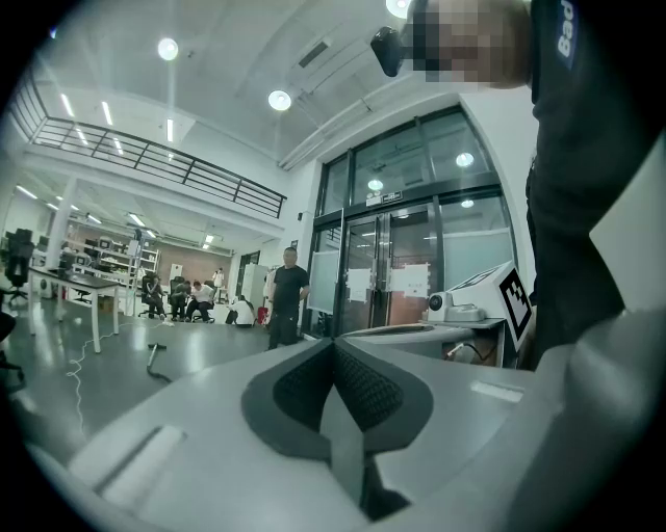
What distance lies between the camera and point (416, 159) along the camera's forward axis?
7.579 ft

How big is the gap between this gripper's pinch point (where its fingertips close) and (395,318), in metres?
2.329

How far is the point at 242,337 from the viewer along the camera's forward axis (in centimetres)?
262.6

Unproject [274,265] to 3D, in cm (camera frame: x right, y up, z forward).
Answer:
(-162.6, -5.0, 417.6)

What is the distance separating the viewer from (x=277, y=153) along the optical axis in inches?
157.17

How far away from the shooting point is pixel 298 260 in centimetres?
338.6

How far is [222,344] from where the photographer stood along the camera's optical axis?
2.082m

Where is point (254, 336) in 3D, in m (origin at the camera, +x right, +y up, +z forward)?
(-1.595, -1.473, 2.826)

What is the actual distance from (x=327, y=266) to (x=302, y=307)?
110.0 cm

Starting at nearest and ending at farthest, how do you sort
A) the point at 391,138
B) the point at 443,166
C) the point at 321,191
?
the point at 443,166, the point at 391,138, the point at 321,191

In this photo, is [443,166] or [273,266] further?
[273,266]

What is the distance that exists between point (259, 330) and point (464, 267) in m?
3.971

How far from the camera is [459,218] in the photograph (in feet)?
5.777

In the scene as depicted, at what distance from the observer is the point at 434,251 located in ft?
6.254

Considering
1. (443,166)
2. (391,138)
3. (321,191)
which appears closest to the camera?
(443,166)

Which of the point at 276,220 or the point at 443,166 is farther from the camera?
the point at 276,220

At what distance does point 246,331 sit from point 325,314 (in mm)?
1758

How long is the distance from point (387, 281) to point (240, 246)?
6.154 metres

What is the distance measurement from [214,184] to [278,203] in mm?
1775

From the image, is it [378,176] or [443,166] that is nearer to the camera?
[443,166]

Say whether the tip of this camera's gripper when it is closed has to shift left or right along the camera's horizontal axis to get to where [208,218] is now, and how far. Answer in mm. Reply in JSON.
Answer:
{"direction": "left", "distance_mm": 2871}

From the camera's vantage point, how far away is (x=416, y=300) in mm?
1971

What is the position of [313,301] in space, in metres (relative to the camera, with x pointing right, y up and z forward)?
(-0.426, -0.837, 3.362)

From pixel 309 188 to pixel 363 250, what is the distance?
2225 mm

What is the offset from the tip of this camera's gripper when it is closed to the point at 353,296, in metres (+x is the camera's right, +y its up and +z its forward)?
(0.340, -0.521, 2.568)

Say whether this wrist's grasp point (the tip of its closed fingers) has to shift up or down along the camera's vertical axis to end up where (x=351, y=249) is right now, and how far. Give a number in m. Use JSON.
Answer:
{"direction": "up", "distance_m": 0.310}

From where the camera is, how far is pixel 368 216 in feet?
8.971
